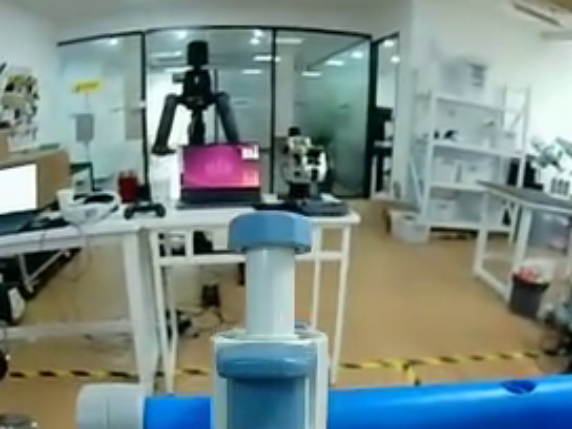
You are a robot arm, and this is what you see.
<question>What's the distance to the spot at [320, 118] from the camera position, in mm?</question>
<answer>About 5737 millimetres</answer>
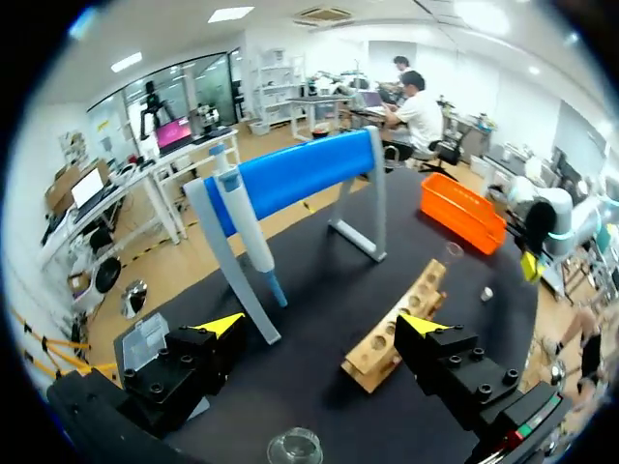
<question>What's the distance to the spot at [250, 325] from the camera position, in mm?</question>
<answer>About 343 millimetres</answer>
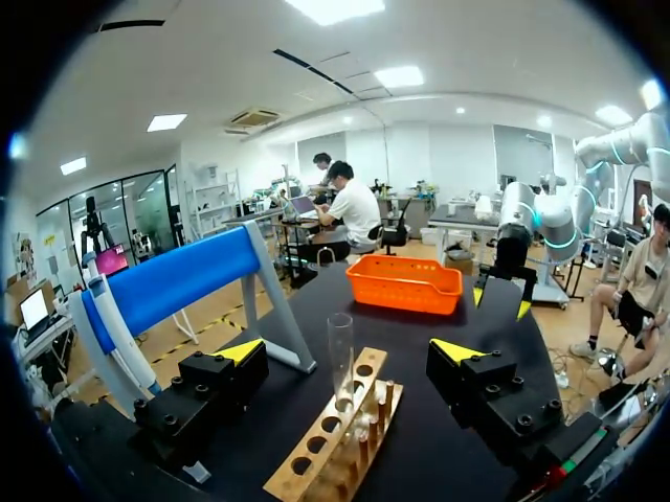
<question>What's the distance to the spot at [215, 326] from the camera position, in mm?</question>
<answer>About 1749 millimetres</answer>
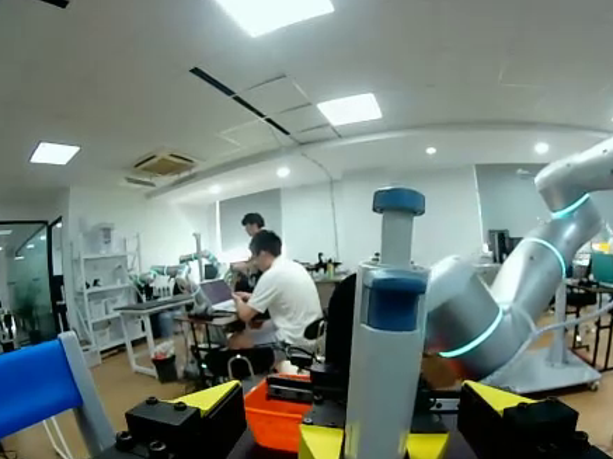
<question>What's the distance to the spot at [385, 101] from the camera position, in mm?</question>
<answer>About 2892 millimetres</answer>
